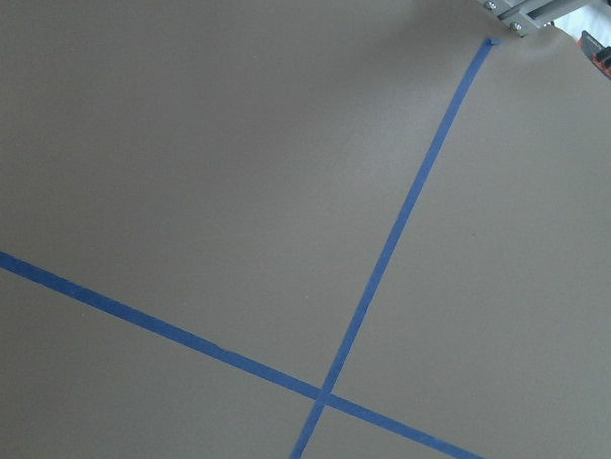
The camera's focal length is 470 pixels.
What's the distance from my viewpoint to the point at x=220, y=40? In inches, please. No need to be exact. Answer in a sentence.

The point at x=220, y=40 is at a depth of 14 inches.

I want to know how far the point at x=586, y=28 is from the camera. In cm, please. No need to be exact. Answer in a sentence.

Looking through the camera, the point at x=586, y=28 is about 59 centimeters away.

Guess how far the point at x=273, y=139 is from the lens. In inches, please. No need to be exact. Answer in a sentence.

The point at x=273, y=139 is at a depth of 15 inches.

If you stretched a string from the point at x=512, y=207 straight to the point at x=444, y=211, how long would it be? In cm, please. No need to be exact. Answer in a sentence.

Measured point to point, the point at x=512, y=207 and the point at x=444, y=211 are 8 centimeters apart.

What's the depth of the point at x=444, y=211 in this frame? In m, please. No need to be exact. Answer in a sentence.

In camera coordinates, the point at x=444, y=211 has a depth of 0.42 meters.

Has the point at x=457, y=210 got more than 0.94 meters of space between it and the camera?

Nope

